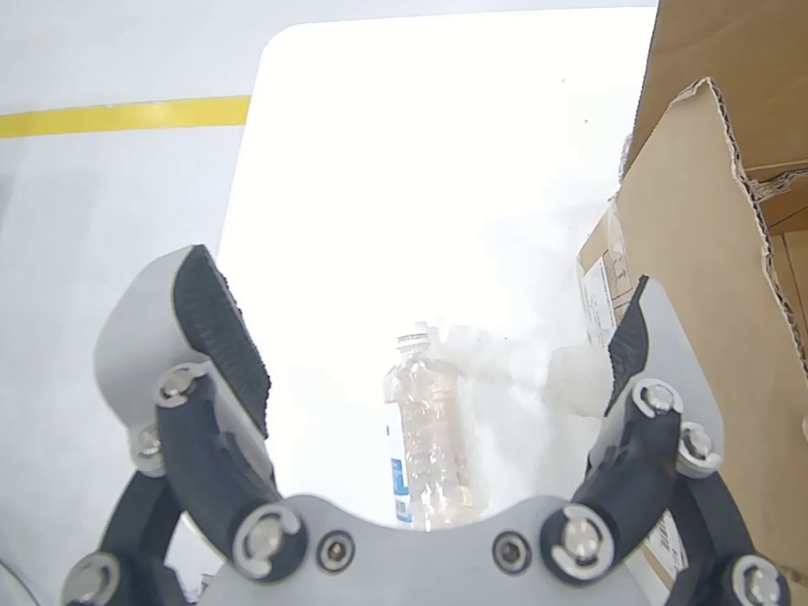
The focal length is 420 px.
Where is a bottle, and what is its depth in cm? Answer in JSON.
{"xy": [421, 385], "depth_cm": 39.0}
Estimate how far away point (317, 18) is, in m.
1.275
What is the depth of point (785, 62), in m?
0.178
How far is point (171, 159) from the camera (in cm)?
124.9
